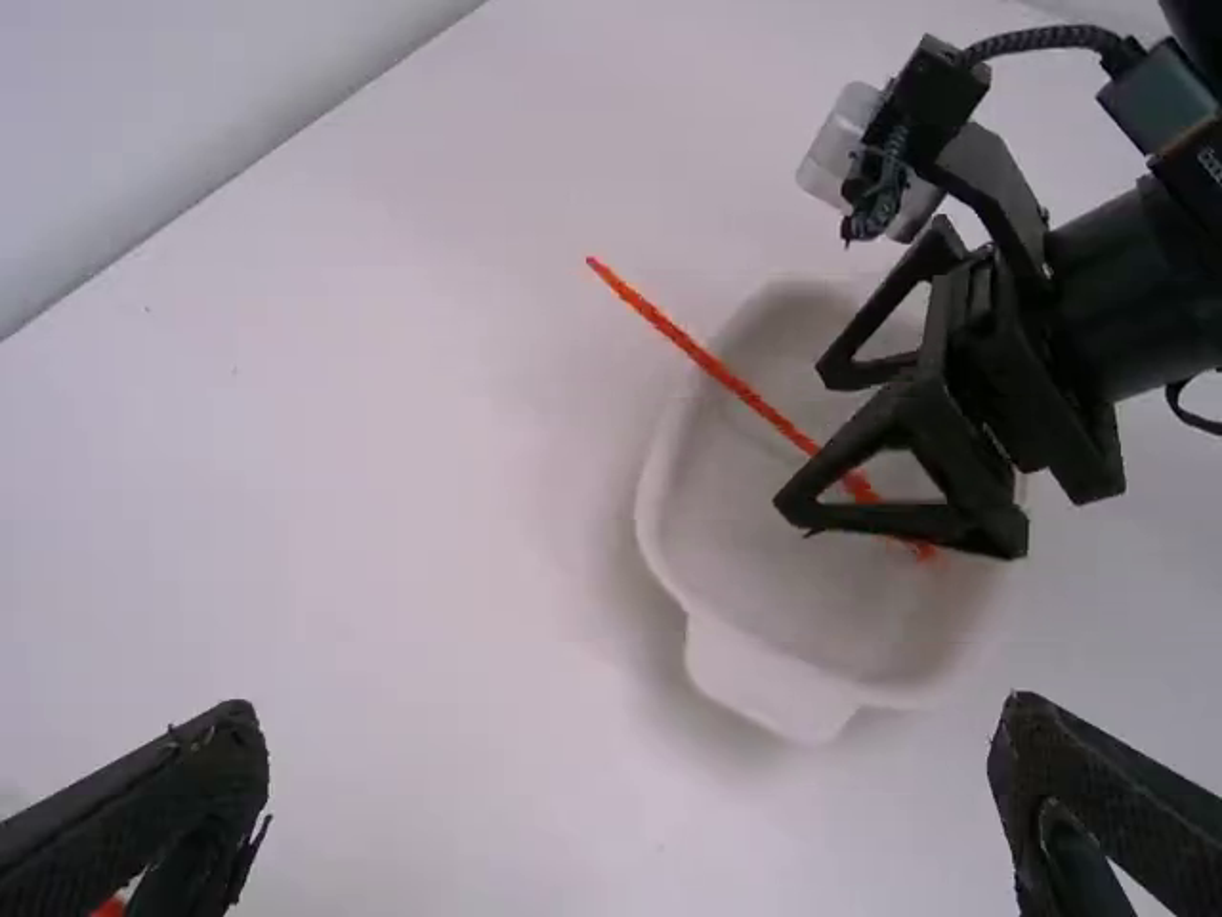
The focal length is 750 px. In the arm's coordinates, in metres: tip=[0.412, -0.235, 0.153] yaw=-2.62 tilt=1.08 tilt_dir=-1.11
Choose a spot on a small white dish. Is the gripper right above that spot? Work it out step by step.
Small white dish: at (764, 684)
Going straight down, the gripper lands at: (568, 894)
Gap right in the picture: about 0.062 m
Gap up in the picture: about 0.059 m
Picture right, in the arm's axes = (cos(yaw), sin(yaw)) = (cos(-2.62), sin(-2.62)) = (-0.867, -0.498)
Picture up, in the arm's axes = (-sin(yaw), cos(yaw)) = (0.498, -0.867)
Move = gap right * picture right + gap up * picture up = 0.062 * (-0.867, -0.498) + 0.059 * (0.498, -0.867) = (-0.024, -0.082) m
Goal = tip + move = (0.412, -0.235) + (-0.024, -0.082) = (0.388, -0.317) m
Length of the move = sqrt((-0.024)^2 + (-0.082)^2) = 0.085 m
Lined up (within 0.02 m)? 0.085 >= 0.02, so no
